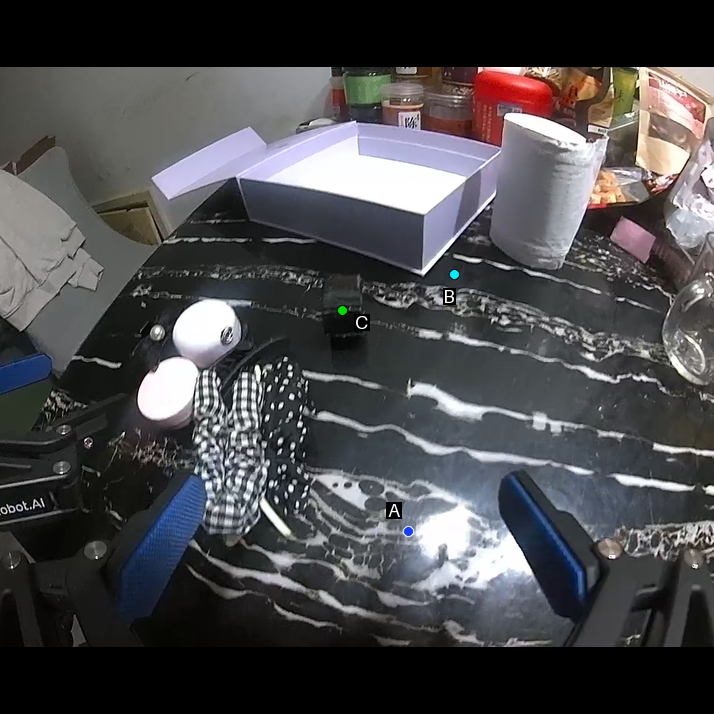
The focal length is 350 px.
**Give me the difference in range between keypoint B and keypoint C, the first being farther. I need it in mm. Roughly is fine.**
By about 64 mm.

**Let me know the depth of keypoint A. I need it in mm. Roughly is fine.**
That's 174 mm.

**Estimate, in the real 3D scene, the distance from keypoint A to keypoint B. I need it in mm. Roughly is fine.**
Around 219 mm.

